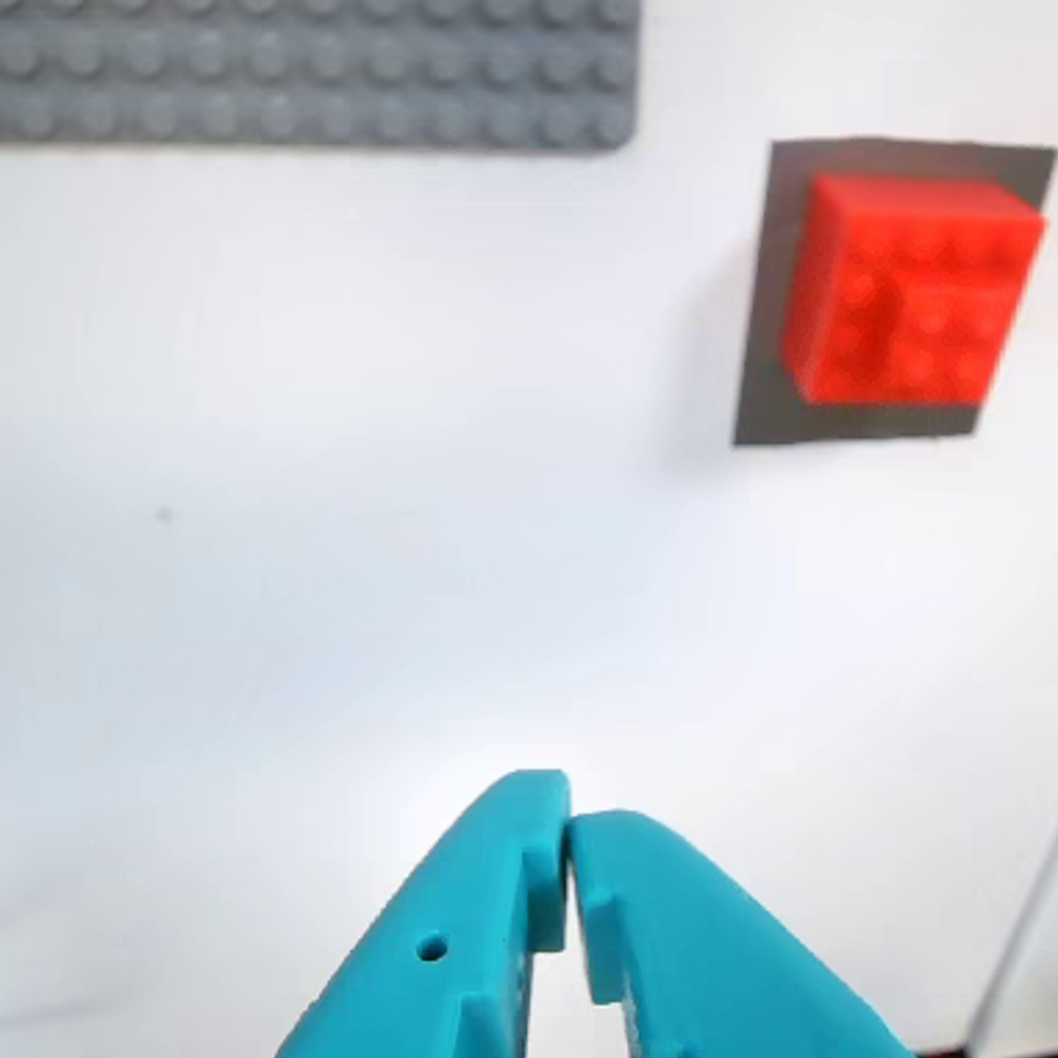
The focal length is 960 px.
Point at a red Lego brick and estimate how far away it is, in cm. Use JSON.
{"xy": [914, 265], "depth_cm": 14.5}
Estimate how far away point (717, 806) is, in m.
0.24
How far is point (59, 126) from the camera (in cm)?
13.0
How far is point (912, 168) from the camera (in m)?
0.16
